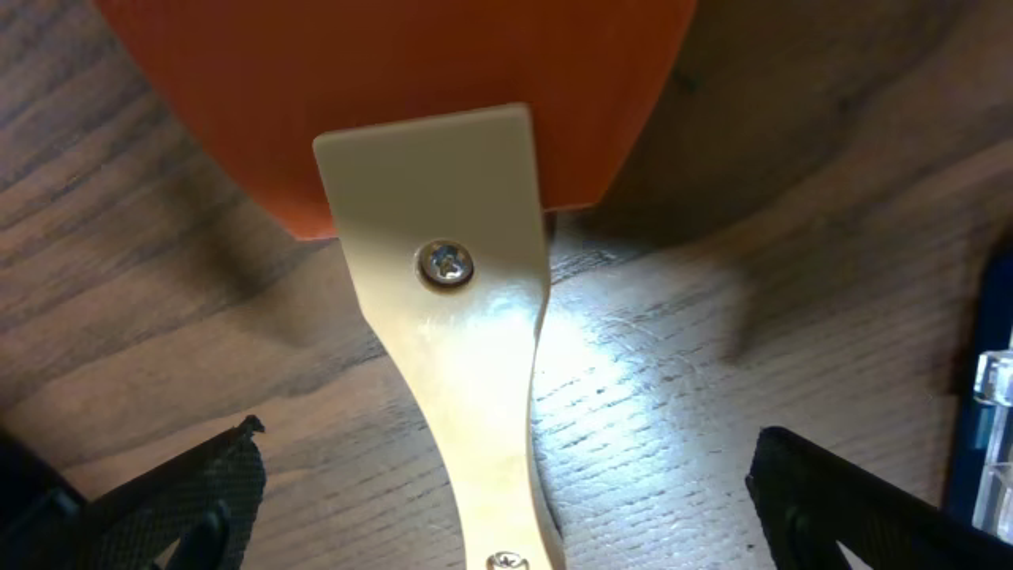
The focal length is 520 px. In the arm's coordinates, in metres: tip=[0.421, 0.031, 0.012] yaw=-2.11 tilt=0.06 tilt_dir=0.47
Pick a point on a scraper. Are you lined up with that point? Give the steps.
Scraper: at (451, 317)
Spot straight below the gripper: (502, 446)
Gap right in the picture ≈ -0.009 m
Gap up in the picture ≈ 0.029 m
Picture right, in the arm's axes = (cos(yaw), sin(yaw)) = (cos(-2.11), sin(-2.11)) = (-0.513, -0.858)
Picture up, in the arm's axes = (-sin(yaw), cos(yaw)) = (0.858, -0.513)
Move = gap right × picture right + gap up × picture up = -0.009 × (-0.513, -0.858) + 0.029 × (0.858, -0.513) = (0.029, -0.007) m
Target = tip + move = (0.421, 0.031) + (0.029, -0.007) = (0.450, 0.024) m
Distance to move = √(0.029² + (-0.007)²) = 0.030 m
Lined up (within 0.02 m)? 0.030 ≥ 0.02, so no
